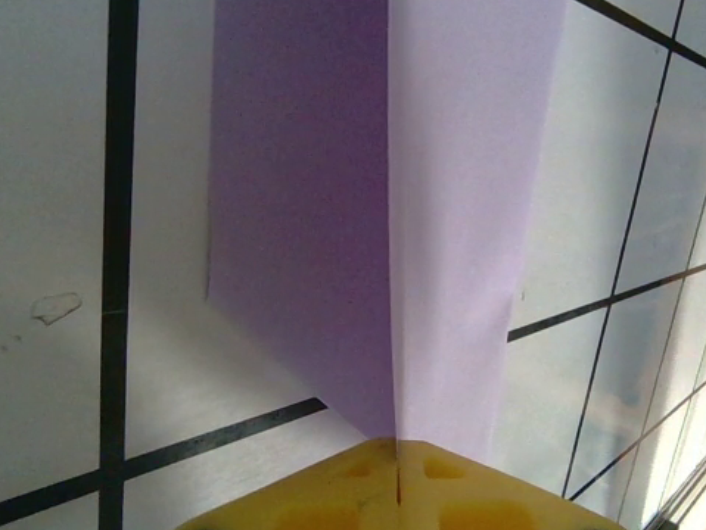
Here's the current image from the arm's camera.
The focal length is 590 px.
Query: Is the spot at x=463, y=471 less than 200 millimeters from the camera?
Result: yes
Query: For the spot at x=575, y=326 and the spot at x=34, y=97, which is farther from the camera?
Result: the spot at x=575, y=326
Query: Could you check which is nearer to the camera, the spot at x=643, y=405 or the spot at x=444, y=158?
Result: the spot at x=444, y=158
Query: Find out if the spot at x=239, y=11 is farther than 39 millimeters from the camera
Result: yes
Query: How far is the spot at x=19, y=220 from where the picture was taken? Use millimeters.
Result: 76 millimeters
